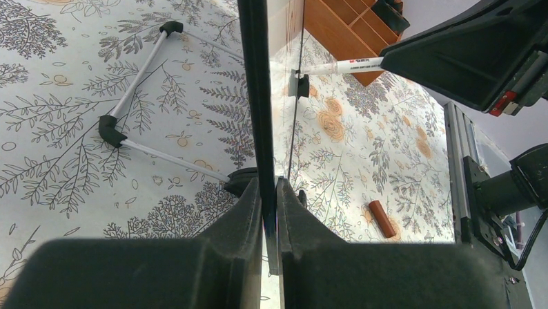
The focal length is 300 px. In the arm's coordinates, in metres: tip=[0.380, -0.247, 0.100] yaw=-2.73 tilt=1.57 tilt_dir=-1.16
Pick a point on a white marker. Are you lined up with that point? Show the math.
White marker: pixel (368, 63)
Where the gripper would land if lowered straight down: (204, 244)
Offset right in the image ~ 0.067 m
Offset up in the image ~ 0.114 m
Image right, in the arm's axes = (cos(yaw), sin(yaw)) = (cos(-2.73), sin(-2.73)) = (-0.916, -0.400)
Image up, in the arm's axes = (-sin(yaw), cos(yaw)) = (0.400, -0.916)
Move = offset right * image right + offset up * image up = 0.067 * (-0.916, -0.400) + 0.114 * (0.400, -0.916) = (-0.016, -0.131) m
Goal = tip + move = (0.380, -0.247) + (-0.016, -0.131) = (0.364, -0.378) m
Length of the move = sqrt((-0.016)**2 + (-0.131)**2) = 0.132 m
Lined up (within 0.02 m)? 0.132 >= 0.02, so no
